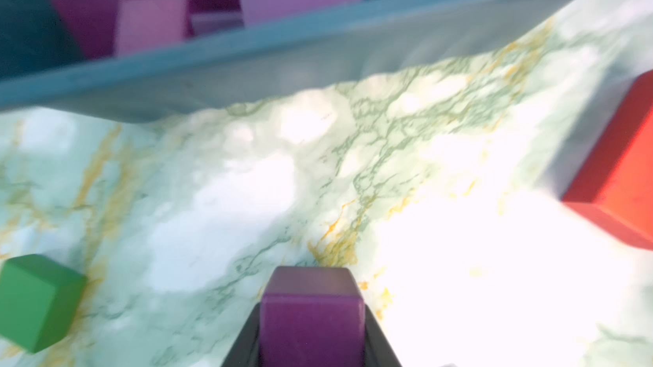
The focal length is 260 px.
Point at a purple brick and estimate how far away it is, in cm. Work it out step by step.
Pixel: (312, 304)
Edge pixels: (260, 338), (364, 340)
Apparent size = √((364 − 260)² + (340 − 338)²) = 104 px
True size ≈ 2.9 cm
Depth = focal length × true size ÷ apparent size = 260 × 2.9 ÷ 104 = 7.2 cm
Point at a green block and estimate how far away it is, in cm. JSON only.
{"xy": [35, 297], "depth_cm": 11.3}
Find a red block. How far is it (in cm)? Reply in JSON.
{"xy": [619, 191], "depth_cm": 9.5}
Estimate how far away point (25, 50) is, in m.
0.099
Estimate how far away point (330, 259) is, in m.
0.117
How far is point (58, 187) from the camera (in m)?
0.133
